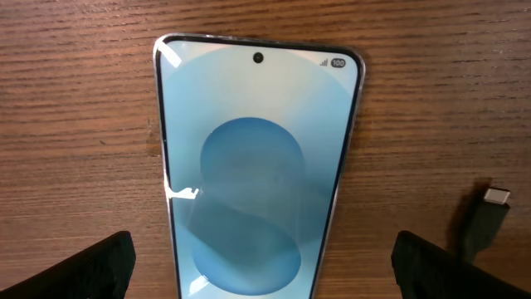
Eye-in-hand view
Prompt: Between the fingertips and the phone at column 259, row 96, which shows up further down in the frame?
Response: The fingertips.

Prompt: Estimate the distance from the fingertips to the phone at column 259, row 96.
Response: 0.054 meters.

